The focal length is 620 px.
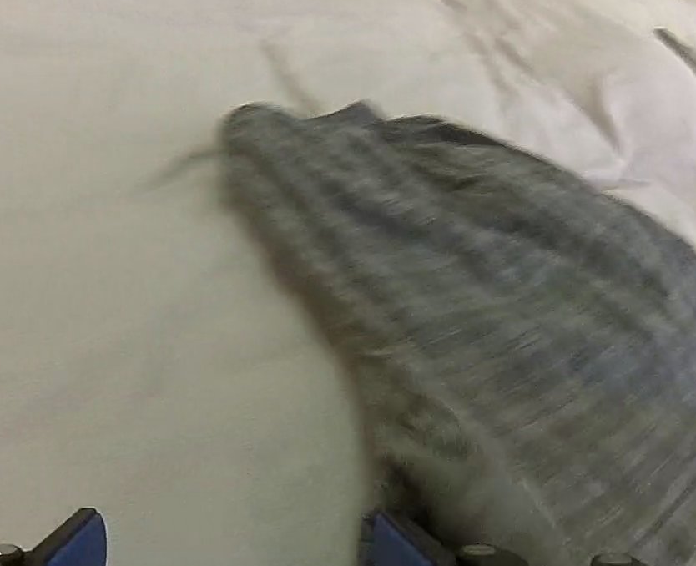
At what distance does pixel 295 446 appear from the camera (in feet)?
0.662

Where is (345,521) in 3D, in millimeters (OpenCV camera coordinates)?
(0, 73, 181)

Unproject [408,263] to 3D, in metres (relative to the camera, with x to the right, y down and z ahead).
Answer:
(0.028, -0.009, 0.290)

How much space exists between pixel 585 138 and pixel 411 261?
1.141 ft

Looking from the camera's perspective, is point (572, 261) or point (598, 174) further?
point (598, 174)

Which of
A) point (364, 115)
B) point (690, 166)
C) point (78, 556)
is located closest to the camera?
point (78, 556)

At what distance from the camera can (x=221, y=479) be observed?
0.187 meters

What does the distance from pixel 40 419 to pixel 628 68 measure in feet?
2.206

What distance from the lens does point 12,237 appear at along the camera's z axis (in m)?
0.294

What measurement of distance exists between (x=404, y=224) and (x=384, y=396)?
0.106 m

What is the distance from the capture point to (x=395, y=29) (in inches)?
26.41

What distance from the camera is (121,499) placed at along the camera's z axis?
0.580ft

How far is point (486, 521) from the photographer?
185mm

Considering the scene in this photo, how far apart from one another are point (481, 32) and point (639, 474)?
24.27 inches

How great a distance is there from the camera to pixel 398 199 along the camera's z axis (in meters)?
0.315

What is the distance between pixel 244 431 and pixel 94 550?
0.092 m

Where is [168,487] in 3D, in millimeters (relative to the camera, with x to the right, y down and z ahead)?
(-56, 64, 182)

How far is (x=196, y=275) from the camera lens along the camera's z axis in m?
0.280

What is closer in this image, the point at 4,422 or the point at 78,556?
the point at 78,556

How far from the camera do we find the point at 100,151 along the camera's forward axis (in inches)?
14.87

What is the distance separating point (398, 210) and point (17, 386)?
0.195 m

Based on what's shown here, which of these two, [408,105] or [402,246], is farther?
[408,105]

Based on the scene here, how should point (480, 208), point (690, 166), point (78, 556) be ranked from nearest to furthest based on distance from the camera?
point (78, 556), point (480, 208), point (690, 166)
